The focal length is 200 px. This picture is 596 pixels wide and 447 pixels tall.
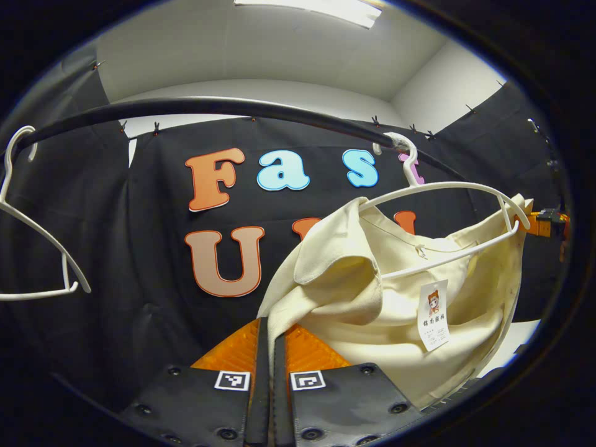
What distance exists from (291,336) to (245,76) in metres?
2.652

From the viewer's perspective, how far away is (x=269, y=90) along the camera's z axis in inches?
67.48

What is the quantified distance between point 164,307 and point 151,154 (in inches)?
32.67

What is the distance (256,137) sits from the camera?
0.880m

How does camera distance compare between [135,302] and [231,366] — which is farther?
[135,302]

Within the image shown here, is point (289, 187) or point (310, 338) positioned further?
point (289, 187)

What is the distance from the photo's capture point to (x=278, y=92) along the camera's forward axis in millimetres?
1733

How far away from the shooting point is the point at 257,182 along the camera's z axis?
789 mm

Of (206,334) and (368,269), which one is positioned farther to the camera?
(206,334)

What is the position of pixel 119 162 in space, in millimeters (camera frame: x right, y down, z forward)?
(-804, -333, 593)

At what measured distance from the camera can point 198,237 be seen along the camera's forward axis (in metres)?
0.686

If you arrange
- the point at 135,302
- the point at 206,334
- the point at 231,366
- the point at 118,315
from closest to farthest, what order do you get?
the point at 231,366, the point at 118,315, the point at 135,302, the point at 206,334

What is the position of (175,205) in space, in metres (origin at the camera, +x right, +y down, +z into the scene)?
(-0.504, -0.086, 0.707)

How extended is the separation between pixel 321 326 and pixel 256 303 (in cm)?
65.4

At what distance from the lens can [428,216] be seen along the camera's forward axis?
2.888 feet

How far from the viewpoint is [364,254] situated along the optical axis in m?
0.124

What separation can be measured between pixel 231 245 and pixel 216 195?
23.7 centimetres

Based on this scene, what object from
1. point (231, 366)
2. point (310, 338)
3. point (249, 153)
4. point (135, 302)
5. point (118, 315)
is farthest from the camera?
point (249, 153)

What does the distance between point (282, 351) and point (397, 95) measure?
314.4 cm

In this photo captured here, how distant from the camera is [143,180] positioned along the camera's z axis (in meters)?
0.695

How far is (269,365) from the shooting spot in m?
0.069

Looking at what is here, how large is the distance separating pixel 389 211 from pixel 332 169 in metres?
0.343

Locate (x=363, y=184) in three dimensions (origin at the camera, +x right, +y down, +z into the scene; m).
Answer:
(0.312, -0.205, 0.887)
